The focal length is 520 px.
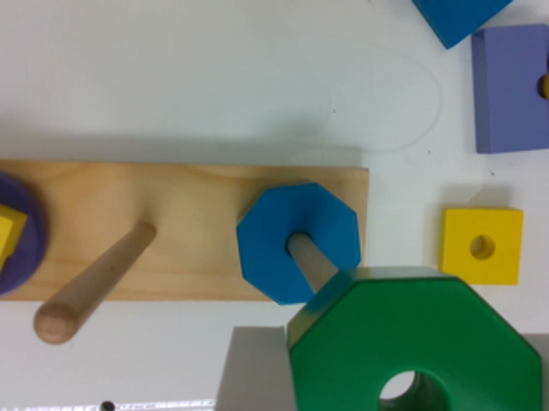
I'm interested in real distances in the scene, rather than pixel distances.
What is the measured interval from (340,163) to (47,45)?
19.7 centimetres

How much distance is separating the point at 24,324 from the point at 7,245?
8.0 centimetres

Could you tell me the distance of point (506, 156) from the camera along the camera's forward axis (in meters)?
0.353

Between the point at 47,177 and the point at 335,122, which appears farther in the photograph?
the point at 335,122

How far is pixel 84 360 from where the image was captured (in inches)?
13.77

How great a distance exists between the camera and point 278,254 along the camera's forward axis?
11.85 inches

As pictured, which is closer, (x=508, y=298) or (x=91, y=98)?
(x=91, y=98)

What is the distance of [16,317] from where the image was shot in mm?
343

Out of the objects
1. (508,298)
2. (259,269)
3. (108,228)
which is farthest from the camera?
(508,298)

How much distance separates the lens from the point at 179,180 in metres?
0.322

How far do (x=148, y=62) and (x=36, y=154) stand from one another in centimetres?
9.1

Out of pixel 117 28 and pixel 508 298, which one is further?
pixel 508 298

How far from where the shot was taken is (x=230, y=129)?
1.111 ft

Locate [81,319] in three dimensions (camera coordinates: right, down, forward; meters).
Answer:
(-0.060, 0.036, 0.164)

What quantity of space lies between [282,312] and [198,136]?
0.426 ft

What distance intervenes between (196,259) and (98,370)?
4.09 inches

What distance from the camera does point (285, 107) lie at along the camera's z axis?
33.9cm

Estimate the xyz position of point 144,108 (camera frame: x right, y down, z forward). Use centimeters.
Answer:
(-8.2, -6.1, 33.4)

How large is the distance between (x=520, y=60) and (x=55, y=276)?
31.5 cm

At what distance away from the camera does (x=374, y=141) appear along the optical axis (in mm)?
346

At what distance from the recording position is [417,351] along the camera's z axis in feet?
0.347

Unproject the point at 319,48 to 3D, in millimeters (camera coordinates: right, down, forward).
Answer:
(28, -100, 337)

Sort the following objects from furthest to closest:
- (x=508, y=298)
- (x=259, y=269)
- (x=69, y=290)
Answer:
(x=508, y=298) → (x=259, y=269) → (x=69, y=290)
